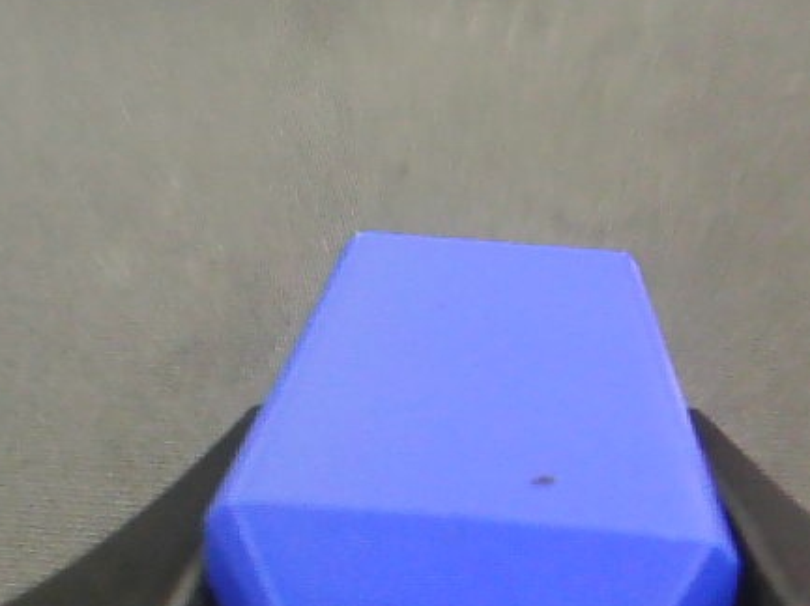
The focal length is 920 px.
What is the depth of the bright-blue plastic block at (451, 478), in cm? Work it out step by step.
True span ≈ 4.5 cm
Opposite edges: (229, 478), (709, 478)
Span in the image = 709 − 229 = 480 px
Distance = focal length × true span ÷ span in the image = 920 × 4.5 ÷ 480 = 8.6 cm
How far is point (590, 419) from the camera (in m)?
0.096
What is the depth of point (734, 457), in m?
0.107
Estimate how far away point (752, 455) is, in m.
0.345
